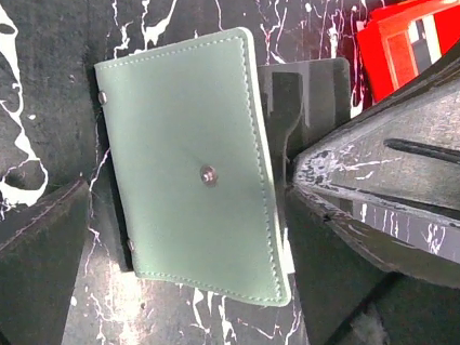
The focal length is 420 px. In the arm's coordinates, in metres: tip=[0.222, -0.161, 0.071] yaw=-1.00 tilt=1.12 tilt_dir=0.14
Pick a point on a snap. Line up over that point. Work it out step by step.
Snap: at (209, 175)
Where the gripper would land: (96, 187)
Gap right in the picture ≈ 0.017 m
Gap up in the picture ≈ 0.006 m
Picture right, in the arm's axes = (cos(yaw), sin(yaw)) = (cos(-1.00), sin(-1.00)) = (0.540, -0.841)
Picture up, in the arm's axes = (-sin(yaw), cos(yaw)) = (0.841, 0.540)
Move = gap right × picture right + gap up × picture up = 0.017 × (0.540, -0.841) + 0.006 × (0.841, 0.540) = (0.014, -0.011) m
Goal = tip + move = (0.222, -0.161) + (0.014, -0.011) = (0.236, -0.172) m
Distance to move = √(0.014² + (-0.011)²) = 0.018 m
Already lined up (within 0.02 m)? 0.018 < 0.02, so yes
